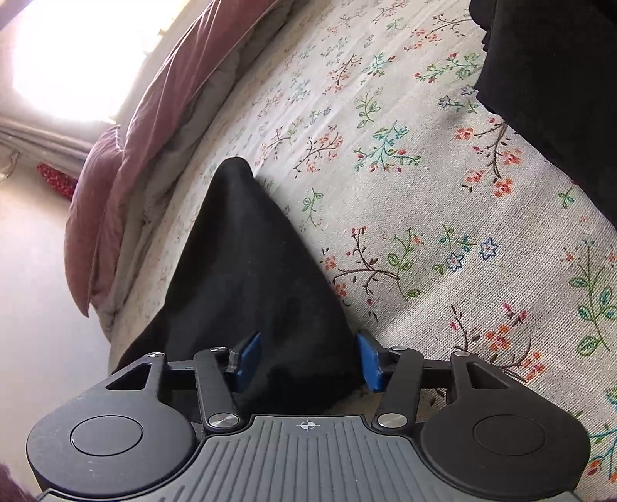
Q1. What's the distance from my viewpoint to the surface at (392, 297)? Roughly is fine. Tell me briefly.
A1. 15 centimetres, roughly.

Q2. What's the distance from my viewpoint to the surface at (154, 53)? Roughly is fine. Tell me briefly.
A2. 149 centimetres, roughly.

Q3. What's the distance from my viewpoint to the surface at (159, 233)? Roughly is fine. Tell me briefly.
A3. 64 centimetres, roughly.

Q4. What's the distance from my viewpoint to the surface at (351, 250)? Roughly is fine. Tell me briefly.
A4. 17 centimetres, roughly.

